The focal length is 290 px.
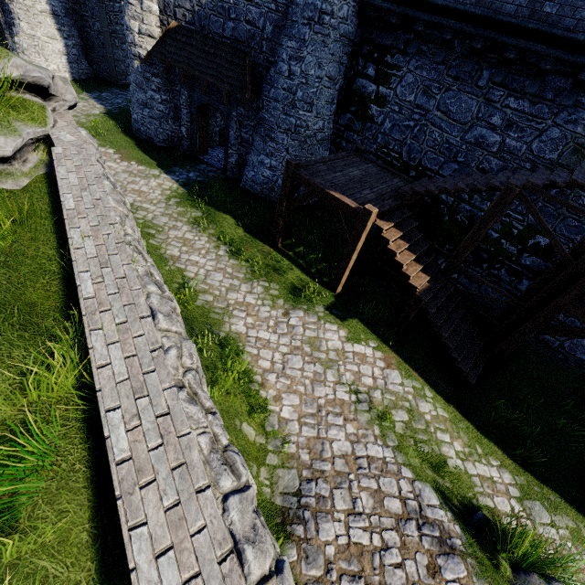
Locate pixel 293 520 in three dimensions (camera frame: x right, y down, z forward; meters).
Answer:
(0.02, 4.09, 5.25)

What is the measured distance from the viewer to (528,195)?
964 cm

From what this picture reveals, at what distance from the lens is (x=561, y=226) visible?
9406 mm

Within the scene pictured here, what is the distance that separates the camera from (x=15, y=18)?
1775cm

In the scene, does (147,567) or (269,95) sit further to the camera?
(269,95)

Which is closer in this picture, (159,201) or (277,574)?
(277,574)

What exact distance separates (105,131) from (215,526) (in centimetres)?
1987

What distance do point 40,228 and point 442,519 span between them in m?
8.02

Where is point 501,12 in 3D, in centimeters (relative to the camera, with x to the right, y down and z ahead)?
(575, -771, 805)

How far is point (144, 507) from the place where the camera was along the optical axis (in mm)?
1739

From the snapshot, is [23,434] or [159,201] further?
[159,201]

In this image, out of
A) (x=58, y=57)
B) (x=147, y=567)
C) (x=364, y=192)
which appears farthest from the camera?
(x=58, y=57)

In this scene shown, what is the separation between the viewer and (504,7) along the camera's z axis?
7977 mm

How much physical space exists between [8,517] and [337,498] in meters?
5.26

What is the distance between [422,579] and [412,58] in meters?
14.1

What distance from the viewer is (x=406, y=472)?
6.07 meters

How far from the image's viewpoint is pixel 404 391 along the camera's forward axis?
307 inches

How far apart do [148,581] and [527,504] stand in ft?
27.3

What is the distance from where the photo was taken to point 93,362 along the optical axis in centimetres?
227

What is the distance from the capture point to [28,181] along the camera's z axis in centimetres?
449

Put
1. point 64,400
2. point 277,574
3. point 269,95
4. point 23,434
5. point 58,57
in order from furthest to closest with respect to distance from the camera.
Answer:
point 58,57, point 269,95, point 277,574, point 64,400, point 23,434

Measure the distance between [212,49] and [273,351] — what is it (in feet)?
41.4

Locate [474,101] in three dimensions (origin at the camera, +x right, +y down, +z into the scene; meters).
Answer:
(5.98, -6.25, 9.59)
